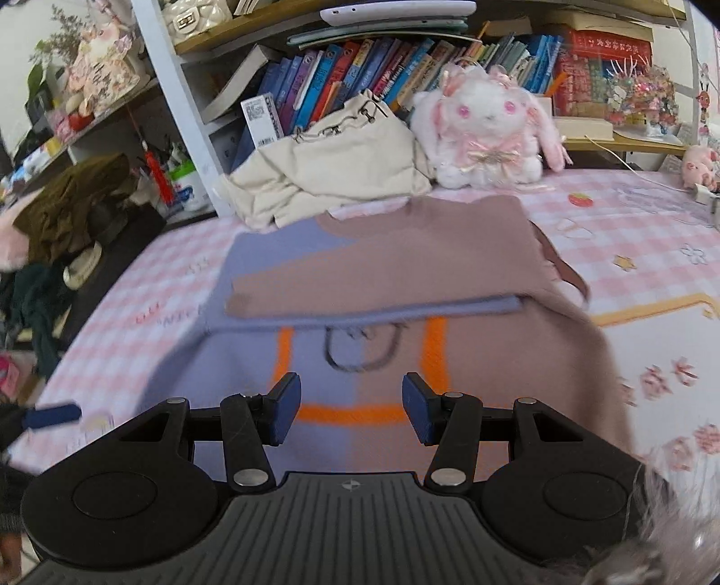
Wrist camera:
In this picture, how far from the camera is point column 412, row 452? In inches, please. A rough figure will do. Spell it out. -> Seven inches
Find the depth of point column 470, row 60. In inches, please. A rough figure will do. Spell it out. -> Sixteen inches
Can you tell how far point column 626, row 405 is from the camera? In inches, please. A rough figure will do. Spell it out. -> Six inches
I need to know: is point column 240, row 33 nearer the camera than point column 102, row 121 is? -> Yes
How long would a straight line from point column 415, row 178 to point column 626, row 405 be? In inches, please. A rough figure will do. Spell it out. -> Fifteen inches
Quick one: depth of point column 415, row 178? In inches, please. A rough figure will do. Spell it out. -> Seventeen inches
